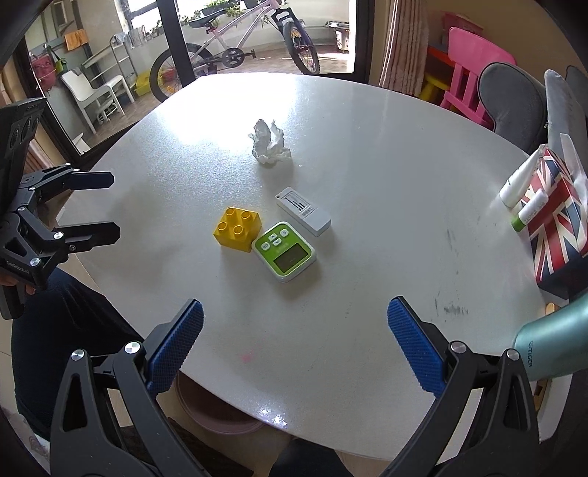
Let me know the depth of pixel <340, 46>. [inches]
67.9
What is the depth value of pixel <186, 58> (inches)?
32.8
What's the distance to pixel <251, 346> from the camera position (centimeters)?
15.6
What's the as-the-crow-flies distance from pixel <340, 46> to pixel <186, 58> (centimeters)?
176.1
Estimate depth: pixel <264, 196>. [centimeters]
22.7
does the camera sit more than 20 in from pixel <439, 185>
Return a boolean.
False
